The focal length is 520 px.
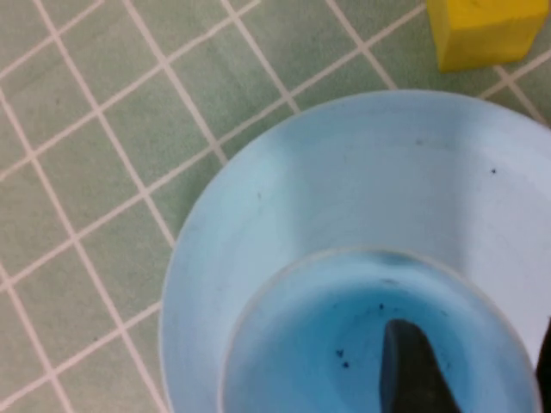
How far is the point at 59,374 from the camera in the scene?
0.824 feet

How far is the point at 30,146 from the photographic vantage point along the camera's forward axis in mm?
277

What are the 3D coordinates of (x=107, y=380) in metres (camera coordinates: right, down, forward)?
(-0.076, 0.079, 0.246)

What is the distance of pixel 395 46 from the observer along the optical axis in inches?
9.74

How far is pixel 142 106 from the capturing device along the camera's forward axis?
0.268m

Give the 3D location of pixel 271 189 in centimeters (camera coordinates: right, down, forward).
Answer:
(0.1, -1.1, 23.6)

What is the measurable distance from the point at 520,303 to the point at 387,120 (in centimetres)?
9.3

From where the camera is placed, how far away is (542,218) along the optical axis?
213mm

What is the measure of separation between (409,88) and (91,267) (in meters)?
0.175

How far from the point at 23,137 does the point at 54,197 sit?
39 mm

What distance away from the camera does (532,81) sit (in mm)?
233

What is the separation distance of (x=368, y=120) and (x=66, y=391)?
0.620ft

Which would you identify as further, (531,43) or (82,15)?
(82,15)

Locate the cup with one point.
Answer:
(319, 344)

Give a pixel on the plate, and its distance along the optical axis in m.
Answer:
(285, 189), 0.236 m

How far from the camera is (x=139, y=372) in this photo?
244 millimetres

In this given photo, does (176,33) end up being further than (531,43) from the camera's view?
Yes

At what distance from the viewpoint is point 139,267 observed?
0.832 feet
